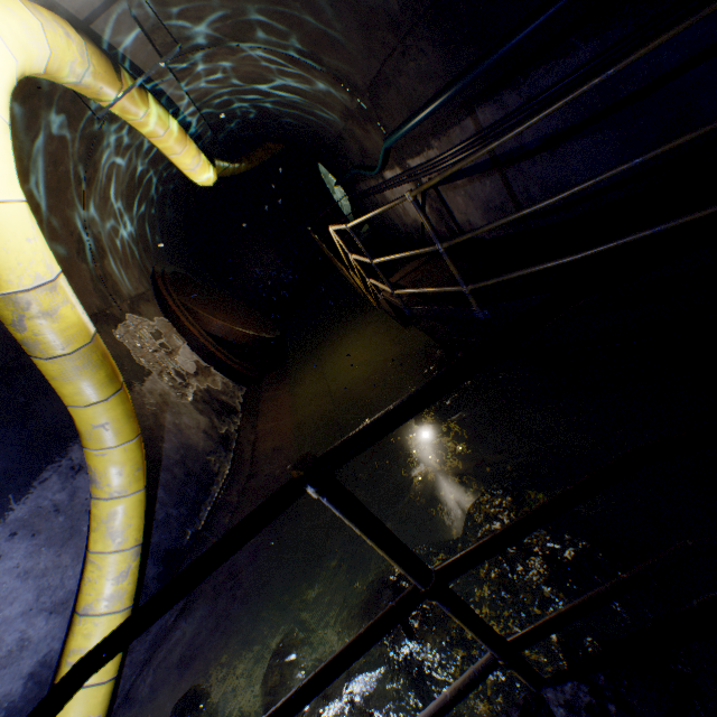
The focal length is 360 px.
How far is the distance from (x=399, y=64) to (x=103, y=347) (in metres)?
3.83

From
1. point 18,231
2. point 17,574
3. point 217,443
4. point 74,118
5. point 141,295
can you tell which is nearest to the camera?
point 18,231

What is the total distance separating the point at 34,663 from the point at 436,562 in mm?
3414

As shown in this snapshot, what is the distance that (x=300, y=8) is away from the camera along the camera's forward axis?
11.4 ft

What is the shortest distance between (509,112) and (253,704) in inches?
213

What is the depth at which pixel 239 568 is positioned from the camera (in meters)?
3.84

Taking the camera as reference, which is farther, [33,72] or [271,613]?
[271,613]

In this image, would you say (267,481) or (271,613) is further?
(267,481)

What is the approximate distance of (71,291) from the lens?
2.49 m

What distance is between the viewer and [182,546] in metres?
3.93

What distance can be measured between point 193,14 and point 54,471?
4656 mm

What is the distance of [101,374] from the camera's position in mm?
2750

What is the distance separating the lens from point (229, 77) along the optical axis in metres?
5.18

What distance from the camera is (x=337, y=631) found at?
279 centimetres

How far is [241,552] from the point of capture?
156 inches

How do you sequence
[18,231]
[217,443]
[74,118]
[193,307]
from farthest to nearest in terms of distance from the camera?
1. [193,307]
2. [217,443]
3. [74,118]
4. [18,231]

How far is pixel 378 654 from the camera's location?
2.42 meters

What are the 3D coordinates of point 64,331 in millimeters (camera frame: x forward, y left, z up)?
(2445, 2006, 187)

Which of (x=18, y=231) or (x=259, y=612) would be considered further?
(x=259, y=612)

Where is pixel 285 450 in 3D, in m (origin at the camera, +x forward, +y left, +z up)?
(5.29, 1.08, -1.36)

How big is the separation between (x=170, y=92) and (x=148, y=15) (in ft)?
4.36

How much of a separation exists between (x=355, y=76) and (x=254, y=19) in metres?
1.19

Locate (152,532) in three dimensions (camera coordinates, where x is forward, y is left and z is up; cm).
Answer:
(376, 216, -183)
